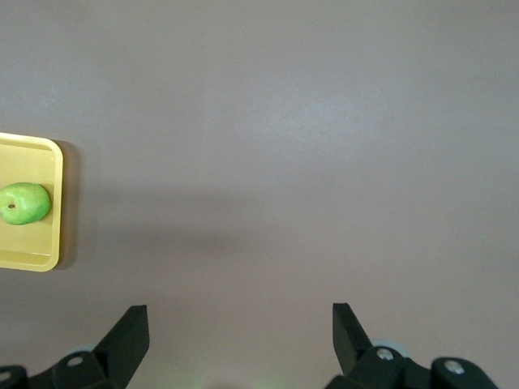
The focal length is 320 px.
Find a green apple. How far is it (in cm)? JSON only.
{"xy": [24, 200], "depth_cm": 56.1}
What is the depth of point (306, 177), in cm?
62.3
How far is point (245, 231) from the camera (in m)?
0.64
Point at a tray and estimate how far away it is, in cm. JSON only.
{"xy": [29, 158], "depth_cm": 61.1}
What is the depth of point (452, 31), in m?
0.58
